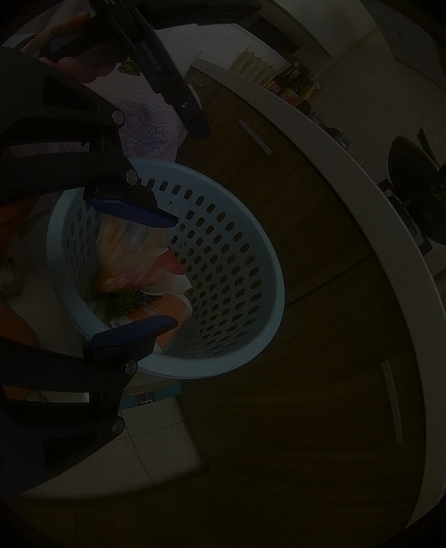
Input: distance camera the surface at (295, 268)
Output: 303 mm
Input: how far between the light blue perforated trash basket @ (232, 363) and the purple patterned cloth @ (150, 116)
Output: 375 mm
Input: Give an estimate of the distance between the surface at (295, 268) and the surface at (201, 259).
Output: 160 mm
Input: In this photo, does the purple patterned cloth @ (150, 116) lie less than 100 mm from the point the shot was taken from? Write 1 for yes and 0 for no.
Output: 0
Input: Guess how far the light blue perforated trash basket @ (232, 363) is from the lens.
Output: 162 mm
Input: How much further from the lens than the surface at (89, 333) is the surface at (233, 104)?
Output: 278 mm
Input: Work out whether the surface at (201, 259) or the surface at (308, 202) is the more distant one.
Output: the surface at (201, 259)
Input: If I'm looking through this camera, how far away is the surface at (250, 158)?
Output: 365 mm
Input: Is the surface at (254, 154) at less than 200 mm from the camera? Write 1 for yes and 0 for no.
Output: 0
